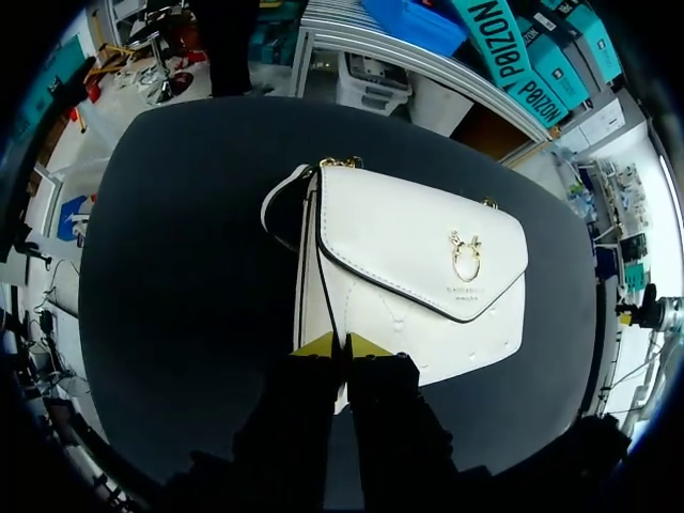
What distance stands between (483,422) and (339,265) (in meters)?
0.287

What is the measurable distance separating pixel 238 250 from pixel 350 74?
934 millimetres

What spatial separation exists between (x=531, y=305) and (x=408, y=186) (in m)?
0.290

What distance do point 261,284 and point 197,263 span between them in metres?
0.057

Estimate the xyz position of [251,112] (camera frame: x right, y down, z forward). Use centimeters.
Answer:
(-9.8, -15.5, 19.7)

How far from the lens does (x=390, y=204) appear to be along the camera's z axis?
0.127 m

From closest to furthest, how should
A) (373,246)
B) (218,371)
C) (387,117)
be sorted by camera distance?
(373,246), (218,371), (387,117)

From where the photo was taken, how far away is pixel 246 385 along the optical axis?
14.4 cm

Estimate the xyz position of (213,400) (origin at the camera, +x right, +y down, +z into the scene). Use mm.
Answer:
(-104, 117, 133)

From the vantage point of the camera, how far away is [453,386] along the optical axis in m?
0.186

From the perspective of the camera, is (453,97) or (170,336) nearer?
(170,336)

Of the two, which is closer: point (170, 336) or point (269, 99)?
point (170, 336)

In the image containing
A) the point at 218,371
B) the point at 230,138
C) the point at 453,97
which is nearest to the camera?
the point at 218,371

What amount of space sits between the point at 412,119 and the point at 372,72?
398 mm

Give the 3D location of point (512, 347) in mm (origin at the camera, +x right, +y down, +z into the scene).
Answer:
(166, 90, 159)

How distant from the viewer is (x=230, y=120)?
189 mm

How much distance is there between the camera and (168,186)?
15.9 centimetres

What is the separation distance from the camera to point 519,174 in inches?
12.16

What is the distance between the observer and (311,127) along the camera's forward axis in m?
0.209

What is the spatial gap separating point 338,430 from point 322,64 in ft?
5.388

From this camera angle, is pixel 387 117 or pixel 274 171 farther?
pixel 387 117

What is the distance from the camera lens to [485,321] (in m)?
0.146

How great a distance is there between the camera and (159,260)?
146 mm
